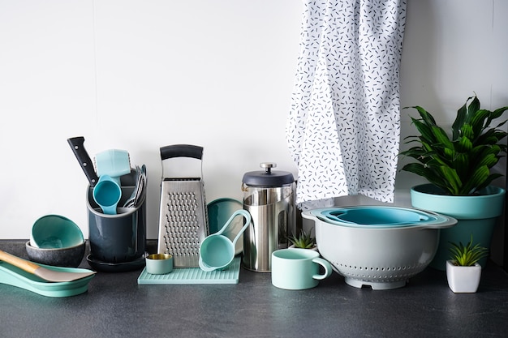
gripper opening for the dark gray utensil holder at pixel (117,230)	0.12 m
the teal flower pot at pixel (465,215) real width	0.17 m
larger of pair the metal box grater at pixel (182,211) and the mint dish drying mat at pixel (195,275)	the metal box grater
spatial distance the gray colander at pixel (378,242) to the dark gray utensil holder at pixel (117,230)	0.54 m
distance camera to the mint dish drying mat at pixel (195,275)	1.79 m
